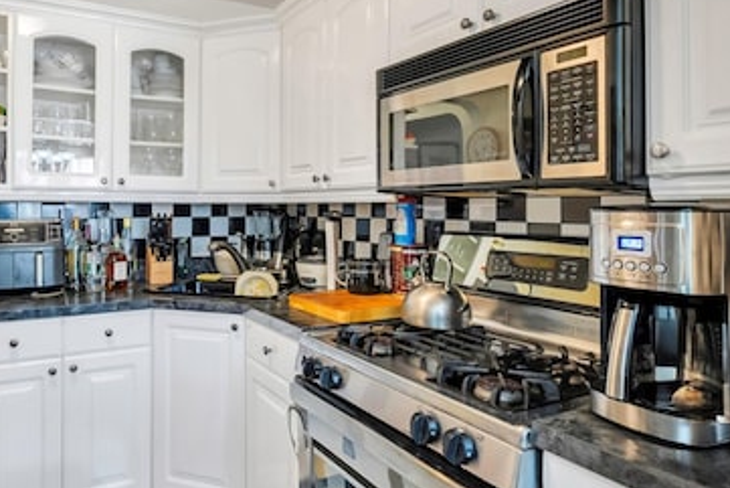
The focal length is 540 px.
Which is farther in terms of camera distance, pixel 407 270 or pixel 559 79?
pixel 407 270

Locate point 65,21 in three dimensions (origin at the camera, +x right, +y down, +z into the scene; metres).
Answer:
(-1.29, -0.96, 2.06)

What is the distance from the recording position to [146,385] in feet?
6.78

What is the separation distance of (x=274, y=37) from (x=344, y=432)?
1.78 m

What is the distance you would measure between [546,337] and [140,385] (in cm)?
146

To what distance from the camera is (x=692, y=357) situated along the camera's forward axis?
3.88 ft

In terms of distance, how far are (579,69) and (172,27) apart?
5.98ft

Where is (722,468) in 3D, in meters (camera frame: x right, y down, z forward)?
(0.52, 0.34, 0.99)

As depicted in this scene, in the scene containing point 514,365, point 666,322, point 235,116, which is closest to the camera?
point 666,322

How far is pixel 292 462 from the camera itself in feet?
5.96

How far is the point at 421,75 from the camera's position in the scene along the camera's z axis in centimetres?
167

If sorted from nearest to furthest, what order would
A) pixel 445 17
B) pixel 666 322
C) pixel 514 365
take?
pixel 666 322
pixel 514 365
pixel 445 17

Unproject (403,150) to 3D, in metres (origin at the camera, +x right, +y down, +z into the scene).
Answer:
(0.10, -0.30, 1.76)

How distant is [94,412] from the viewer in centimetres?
195

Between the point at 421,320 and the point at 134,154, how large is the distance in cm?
153

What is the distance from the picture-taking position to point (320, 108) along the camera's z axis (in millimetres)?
2190

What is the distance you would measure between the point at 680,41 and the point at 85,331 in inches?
77.0

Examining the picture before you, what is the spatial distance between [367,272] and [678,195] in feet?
3.57

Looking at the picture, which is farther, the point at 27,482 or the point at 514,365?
the point at 27,482

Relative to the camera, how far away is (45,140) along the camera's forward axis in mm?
2100

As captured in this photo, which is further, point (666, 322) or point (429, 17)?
point (429, 17)

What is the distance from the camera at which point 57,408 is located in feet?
6.10

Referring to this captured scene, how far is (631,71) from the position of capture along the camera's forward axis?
1.23 meters
